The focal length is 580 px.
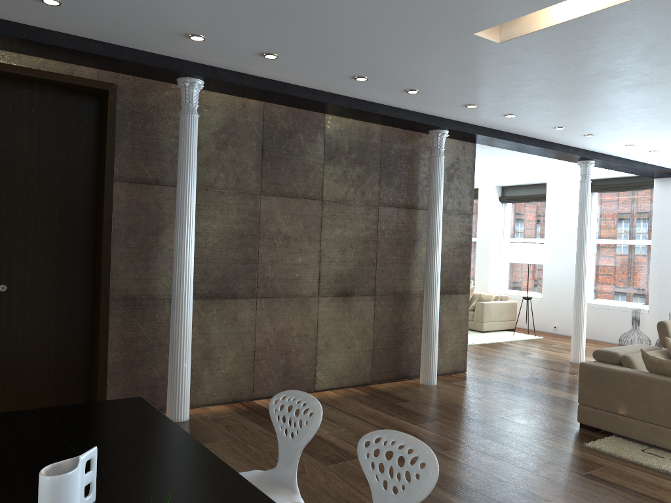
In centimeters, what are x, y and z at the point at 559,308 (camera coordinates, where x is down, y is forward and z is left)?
(111, 1122, -433)

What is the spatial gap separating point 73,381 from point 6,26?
9.22 ft

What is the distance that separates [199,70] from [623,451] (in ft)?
15.0

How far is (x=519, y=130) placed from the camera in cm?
687

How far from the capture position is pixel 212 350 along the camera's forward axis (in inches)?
212

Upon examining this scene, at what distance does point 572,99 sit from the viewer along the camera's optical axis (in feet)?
17.9

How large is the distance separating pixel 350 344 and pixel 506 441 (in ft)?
6.80

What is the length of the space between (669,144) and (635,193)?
3295 mm

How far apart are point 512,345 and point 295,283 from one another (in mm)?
5216

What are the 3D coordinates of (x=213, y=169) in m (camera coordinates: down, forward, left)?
(-0.75, 5.34, 1.12)

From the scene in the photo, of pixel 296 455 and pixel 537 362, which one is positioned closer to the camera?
pixel 296 455

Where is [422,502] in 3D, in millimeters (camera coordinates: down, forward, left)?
(1524, 3523, -530)

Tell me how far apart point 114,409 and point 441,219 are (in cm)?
467

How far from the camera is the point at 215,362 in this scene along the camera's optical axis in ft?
17.8

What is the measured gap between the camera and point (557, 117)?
618 centimetres

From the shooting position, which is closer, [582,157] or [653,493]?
[653,493]

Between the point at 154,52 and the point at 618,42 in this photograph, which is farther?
the point at 154,52

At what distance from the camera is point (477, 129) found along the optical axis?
6.72 meters

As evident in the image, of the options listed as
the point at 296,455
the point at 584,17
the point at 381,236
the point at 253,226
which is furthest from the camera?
the point at 381,236

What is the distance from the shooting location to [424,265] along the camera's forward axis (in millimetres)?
6895

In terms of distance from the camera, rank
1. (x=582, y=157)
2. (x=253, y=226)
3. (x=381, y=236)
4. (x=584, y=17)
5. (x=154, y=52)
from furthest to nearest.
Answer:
(x=582, y=157)
(x=381, y=236)
(x=253, y=226)
(x=154, y=52)
(x=584, y=17)

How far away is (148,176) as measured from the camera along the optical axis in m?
5.00

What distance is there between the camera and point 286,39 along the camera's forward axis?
4156mm
